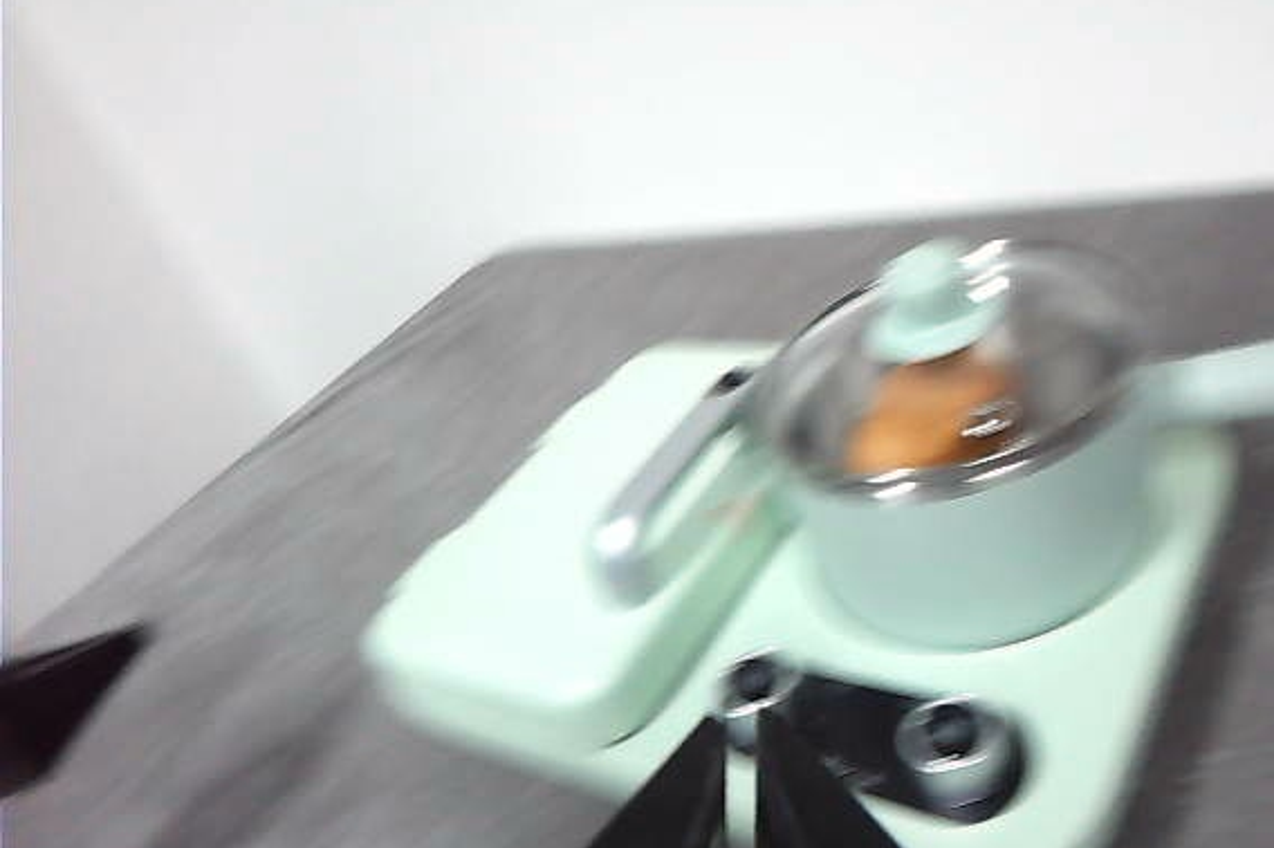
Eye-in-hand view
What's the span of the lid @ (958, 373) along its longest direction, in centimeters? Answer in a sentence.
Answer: The longest side of the lid @ (958, 373) is approximately 15.3 centimeters.
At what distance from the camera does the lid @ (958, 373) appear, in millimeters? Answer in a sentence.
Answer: The distance from the camera to the lid @ (958, 373) is 391 millimeters.
